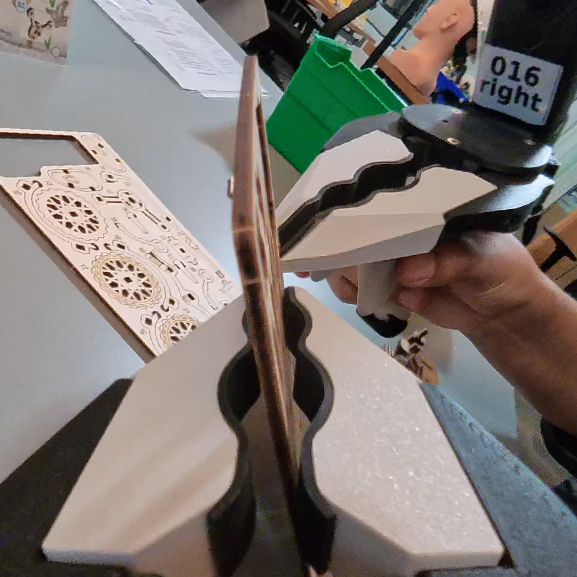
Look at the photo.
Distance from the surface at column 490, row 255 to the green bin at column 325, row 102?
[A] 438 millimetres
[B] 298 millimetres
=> [B] 298 millimetres
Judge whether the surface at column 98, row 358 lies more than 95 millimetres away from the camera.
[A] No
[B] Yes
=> [B] Yes
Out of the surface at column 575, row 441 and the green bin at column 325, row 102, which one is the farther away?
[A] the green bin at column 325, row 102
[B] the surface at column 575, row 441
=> [A] the green bin at column 325, row 102
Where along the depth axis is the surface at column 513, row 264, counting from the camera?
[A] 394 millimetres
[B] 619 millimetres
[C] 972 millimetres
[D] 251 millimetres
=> [D] 251 millimetres
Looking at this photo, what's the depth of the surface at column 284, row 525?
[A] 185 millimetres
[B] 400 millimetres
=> [A] 185 millimetres
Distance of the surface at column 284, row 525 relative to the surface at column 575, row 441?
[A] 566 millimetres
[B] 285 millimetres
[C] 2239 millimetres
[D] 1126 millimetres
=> [B] 285 millimetres
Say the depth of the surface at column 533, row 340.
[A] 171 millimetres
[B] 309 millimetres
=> [B] 309 millimetres
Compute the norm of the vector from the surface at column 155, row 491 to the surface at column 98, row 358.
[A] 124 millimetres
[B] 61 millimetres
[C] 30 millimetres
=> [A] 124 millimetres
